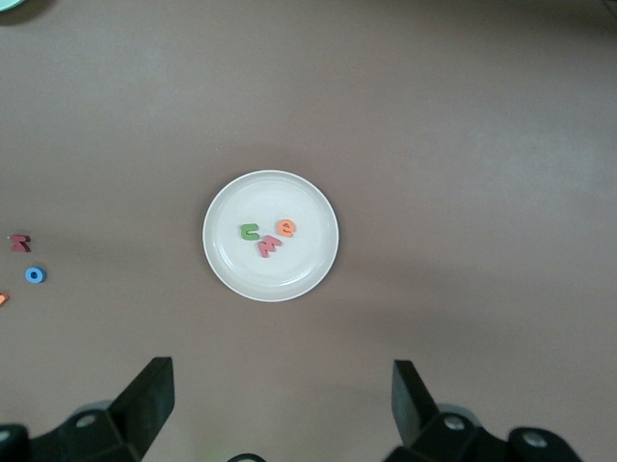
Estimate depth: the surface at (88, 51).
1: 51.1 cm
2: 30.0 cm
1
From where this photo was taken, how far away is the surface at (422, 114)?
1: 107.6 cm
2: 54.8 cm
2
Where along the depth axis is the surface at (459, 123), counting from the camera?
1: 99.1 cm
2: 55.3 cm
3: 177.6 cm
2
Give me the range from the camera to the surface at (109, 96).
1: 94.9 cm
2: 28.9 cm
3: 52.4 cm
3
